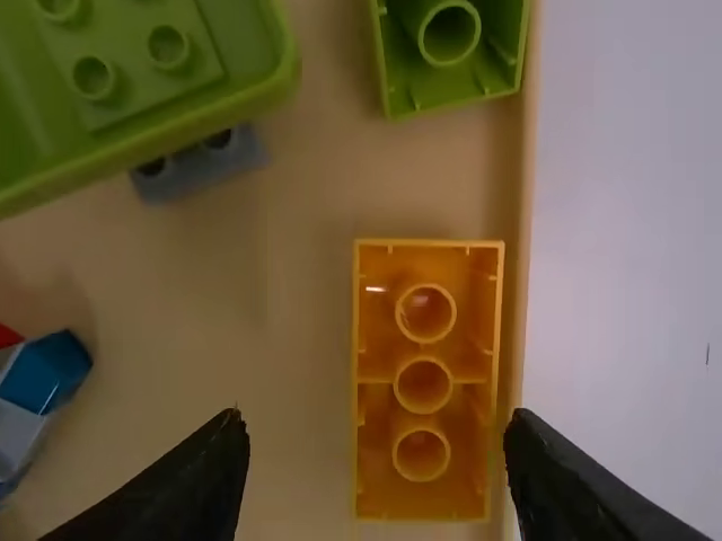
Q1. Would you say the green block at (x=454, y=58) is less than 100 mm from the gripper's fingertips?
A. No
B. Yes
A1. B

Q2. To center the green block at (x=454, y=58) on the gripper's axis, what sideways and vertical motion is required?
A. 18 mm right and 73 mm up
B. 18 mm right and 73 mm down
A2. A

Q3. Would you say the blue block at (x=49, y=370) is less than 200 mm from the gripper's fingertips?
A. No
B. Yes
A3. B

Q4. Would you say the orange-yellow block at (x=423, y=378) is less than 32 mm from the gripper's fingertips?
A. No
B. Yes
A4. B

